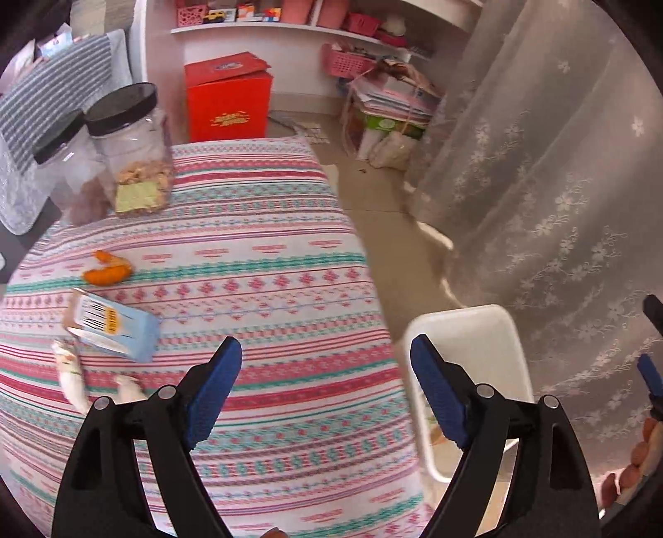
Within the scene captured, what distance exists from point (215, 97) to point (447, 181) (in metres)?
0.69

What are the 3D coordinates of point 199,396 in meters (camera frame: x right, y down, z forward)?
(-0.041, 0.039, 0.068)

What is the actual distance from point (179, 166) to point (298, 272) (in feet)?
0.88

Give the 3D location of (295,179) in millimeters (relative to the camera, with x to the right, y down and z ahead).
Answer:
(-47, -144, 370)

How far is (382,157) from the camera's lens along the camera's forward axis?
2.714ft

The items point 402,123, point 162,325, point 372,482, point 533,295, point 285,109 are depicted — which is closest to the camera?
point 372,482

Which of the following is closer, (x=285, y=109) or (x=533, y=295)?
(x=533, y=295)

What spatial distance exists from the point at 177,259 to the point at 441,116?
2.482ft

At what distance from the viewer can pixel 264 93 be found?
1.994ft

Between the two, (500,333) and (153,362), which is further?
(500,333)

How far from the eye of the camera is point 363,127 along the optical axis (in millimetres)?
807

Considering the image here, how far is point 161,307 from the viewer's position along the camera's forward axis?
23.6 cm

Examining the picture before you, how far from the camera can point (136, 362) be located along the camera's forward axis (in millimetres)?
199

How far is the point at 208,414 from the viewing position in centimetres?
7.0

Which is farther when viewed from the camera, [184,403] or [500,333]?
[500,333]

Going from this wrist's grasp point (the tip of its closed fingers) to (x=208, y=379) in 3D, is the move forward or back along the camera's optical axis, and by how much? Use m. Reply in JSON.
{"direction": "back", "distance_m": 0.055}

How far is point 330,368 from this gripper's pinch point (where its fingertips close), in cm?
13.3

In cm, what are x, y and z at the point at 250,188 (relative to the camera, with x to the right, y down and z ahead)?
(-10.9, -12.3, 34.2)

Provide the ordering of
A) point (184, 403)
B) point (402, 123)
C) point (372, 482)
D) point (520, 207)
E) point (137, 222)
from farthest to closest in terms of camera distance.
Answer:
1. point (402, 123)
2. point (520, 207)
3. point (137, 222)
4. point (372, 482)
5. point (184, 403)

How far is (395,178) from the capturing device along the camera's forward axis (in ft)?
2.85

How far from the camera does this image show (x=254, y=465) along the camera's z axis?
183mm

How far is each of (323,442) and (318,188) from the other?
13.15 inches

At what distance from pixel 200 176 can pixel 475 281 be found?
0.61 metres

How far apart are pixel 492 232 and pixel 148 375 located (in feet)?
2.10

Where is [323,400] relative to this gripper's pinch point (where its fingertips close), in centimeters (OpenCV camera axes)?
(-0.3, 9.0, 10.0)

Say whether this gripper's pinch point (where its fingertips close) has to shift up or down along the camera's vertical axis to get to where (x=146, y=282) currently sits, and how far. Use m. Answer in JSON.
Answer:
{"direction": "up", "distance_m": 0.025}

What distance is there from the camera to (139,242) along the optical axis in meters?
0.26
